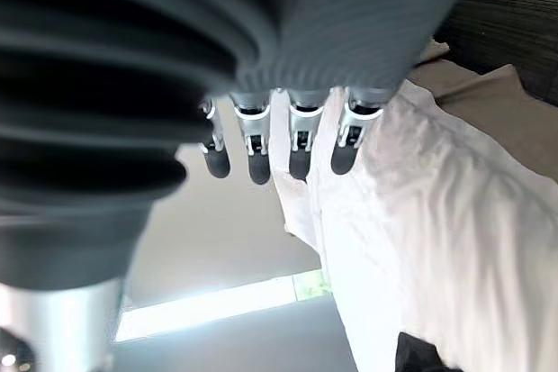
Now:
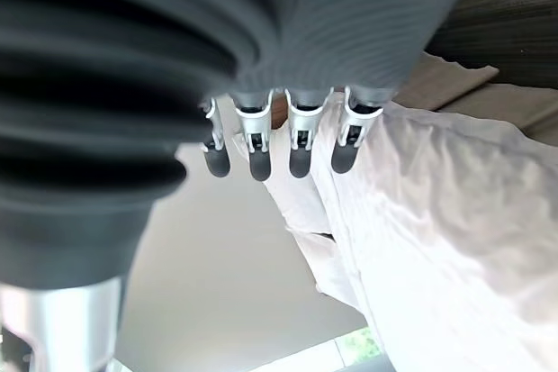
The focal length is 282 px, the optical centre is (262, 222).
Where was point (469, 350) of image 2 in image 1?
[356, 232]
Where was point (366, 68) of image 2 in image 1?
on the gripper
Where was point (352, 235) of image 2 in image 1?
[315, 171]
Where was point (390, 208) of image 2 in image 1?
hidden
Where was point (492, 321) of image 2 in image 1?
[370, 211]
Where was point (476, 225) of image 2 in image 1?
[382, 156]
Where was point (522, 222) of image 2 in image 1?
[407, 156]
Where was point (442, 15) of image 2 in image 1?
on the gripper
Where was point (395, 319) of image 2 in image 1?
[332, 237]
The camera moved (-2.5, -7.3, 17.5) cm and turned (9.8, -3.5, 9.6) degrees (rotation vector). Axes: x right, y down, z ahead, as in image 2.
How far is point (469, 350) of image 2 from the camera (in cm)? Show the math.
Match in image 1: (356, 232)
Lens distortion: small
With the camera's turn undone = (356, 232) rotated by (-9.8, 3.5, -9.6) degrees = (382, 264)
Shift in x = 382 - 469 = -87 px
Pixels from centre = 382 - 262 = 120 px
Depth = (focal length * move right - pixels from centre * move ahead) / shift = (282 * (-2.5) - 120 * 17.5) / (-87) = (-705 - 2100) / (-87) = -2805 / (-87) = 32.2 cm
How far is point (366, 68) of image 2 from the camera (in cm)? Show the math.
Match in image 1: it moves with the camera, so can't triangulate
Depth by eye: about 8.3 cm
